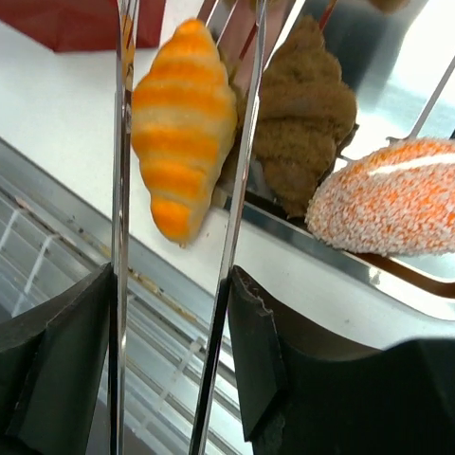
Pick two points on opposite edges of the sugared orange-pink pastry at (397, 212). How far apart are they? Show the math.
Physical size ≈ 6.0 cm
Edge pixels: (397, 142), (397, 254)
Apparent size = 254 − 142 = 112 px
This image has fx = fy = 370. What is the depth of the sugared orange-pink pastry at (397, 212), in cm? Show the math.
Distance = focal length × physical size / apparent size = 370 × 6.0 / 112 = 19.8 cm
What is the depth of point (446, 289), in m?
0.22
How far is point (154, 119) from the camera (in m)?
0.24
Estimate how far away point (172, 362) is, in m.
0.30
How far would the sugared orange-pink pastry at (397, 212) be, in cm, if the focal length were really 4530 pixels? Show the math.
Distance = focal length × physical size / apparent size = 4530 × 6.0 / 112 = 242.7 cm
